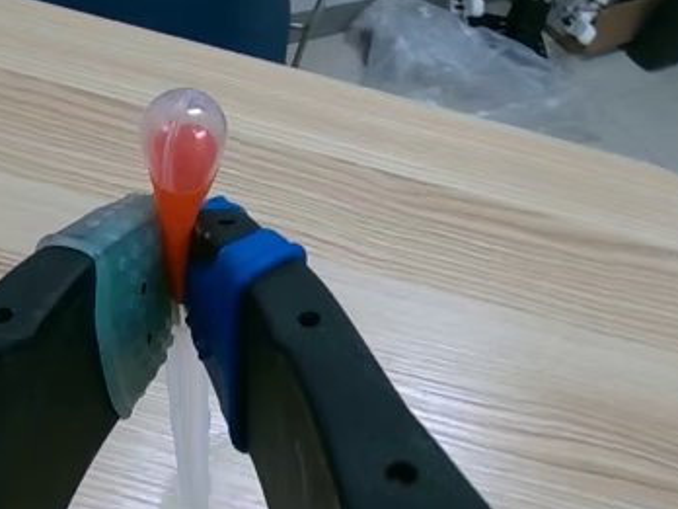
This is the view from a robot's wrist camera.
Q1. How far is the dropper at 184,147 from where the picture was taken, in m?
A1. 0.108 meters

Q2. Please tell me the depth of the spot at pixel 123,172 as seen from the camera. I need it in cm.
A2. 40.5 centimeters

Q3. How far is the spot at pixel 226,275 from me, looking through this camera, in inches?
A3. 3.9 inches

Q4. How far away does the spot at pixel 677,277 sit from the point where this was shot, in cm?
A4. 46.5 centimeters

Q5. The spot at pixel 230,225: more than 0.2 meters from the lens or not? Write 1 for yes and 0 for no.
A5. 0

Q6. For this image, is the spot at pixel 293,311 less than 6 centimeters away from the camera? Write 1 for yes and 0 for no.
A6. 0

